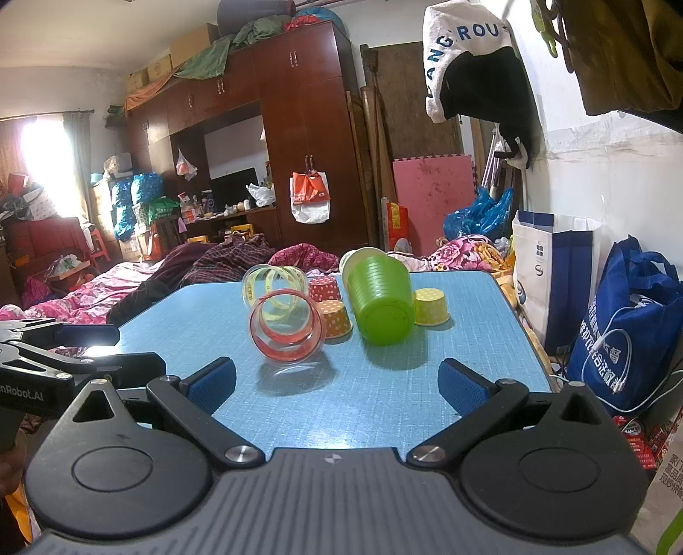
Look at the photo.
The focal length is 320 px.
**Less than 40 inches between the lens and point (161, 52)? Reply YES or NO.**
NO

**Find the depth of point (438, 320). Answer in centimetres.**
About 33.8 centimetres from the camera.

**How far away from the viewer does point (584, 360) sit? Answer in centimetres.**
49.1 centimetres or so.

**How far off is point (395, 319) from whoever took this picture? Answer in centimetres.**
Point (395, 319) sits about 30.2 centimetres away.

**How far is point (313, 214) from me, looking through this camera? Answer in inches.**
Looks like 103.7 inches.

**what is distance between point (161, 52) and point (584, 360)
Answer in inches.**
It's about 179.8 inches.

